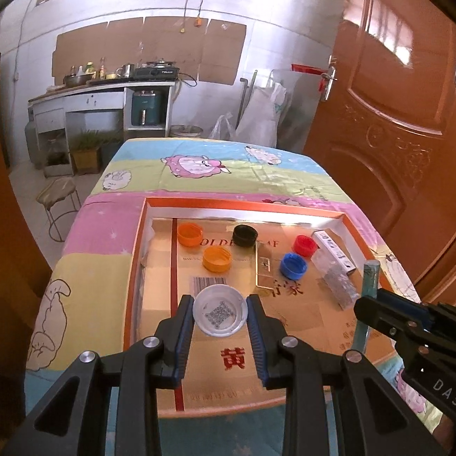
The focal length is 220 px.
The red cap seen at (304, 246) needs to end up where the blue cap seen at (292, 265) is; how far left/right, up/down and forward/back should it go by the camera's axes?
1.1 inches left, 0.9 inches down, 1.4 inches back
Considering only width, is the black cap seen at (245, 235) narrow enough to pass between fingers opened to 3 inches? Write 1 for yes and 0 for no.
1
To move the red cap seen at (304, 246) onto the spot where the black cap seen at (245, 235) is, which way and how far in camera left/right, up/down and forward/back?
3.2 inches left, 0.5 inches up, 0.6 inches back
